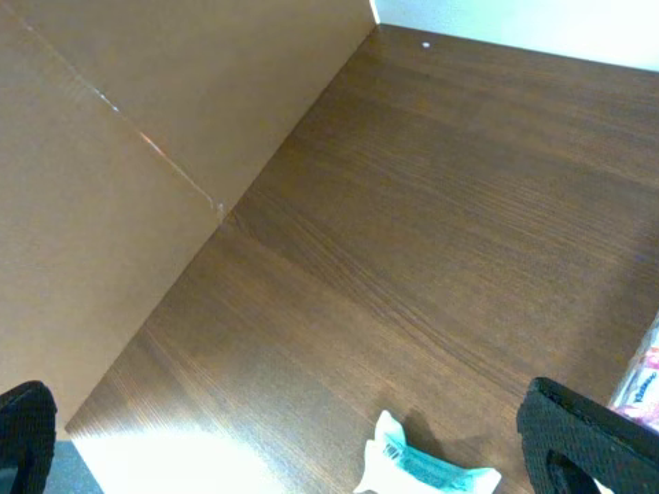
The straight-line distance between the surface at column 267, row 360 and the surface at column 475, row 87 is 466 mm.
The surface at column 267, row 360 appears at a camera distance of 555 mm.
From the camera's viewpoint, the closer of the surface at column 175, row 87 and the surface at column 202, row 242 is the surface at column 175, row 87.
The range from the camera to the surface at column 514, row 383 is 451 mm.
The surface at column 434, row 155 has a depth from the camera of 604 mm.
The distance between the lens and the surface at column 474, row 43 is 667 mm.
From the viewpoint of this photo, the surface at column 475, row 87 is 630 mm away.
